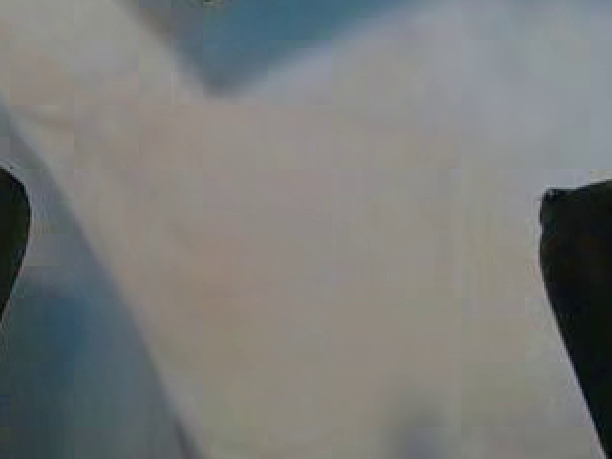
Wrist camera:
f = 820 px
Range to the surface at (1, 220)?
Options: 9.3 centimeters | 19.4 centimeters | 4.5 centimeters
9.3 centimeters
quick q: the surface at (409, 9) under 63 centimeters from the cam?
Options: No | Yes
Yes
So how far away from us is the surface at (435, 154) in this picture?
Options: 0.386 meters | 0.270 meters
0.270 meters
